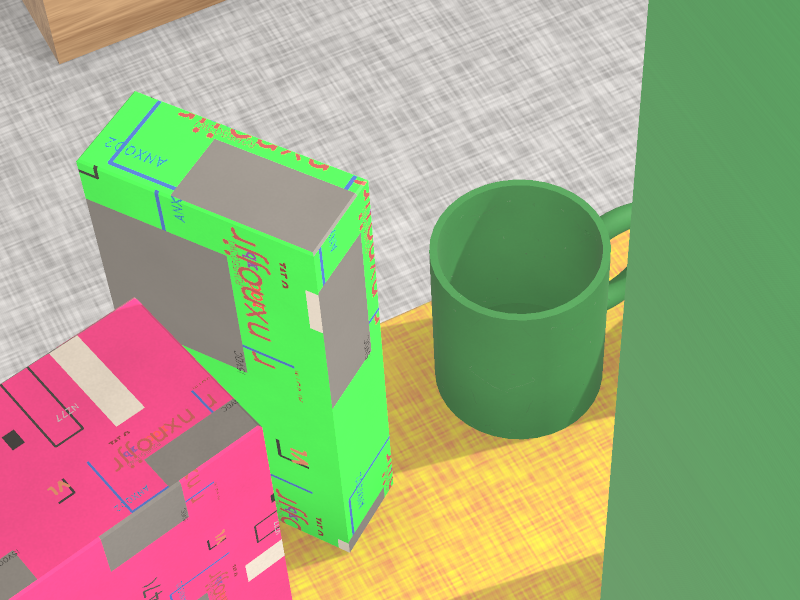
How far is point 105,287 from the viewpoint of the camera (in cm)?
193.1

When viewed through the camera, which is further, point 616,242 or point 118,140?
point 616,242

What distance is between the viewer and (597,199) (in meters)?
1.973

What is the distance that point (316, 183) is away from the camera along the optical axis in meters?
0.626

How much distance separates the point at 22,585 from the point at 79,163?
0.183 meters

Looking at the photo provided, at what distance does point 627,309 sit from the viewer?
1.859ft

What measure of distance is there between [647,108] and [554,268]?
29.9 centimetres

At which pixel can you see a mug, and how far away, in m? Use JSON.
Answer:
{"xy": [522, 273], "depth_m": 0.803}

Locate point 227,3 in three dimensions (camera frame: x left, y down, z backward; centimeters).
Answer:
(19.1, -32.8, -216.8)

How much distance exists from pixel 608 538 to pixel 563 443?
114 millimetres

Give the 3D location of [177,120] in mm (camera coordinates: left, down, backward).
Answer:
(73, -59, -645)

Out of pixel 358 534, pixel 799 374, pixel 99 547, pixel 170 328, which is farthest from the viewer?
pixel 358 534

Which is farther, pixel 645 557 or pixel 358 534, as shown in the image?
pixel 358 534

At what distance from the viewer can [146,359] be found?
53.8cm

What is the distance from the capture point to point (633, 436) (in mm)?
604

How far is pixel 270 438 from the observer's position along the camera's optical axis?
0.715m

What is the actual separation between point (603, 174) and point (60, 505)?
1523 millimetres

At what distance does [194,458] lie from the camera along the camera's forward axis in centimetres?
51.7
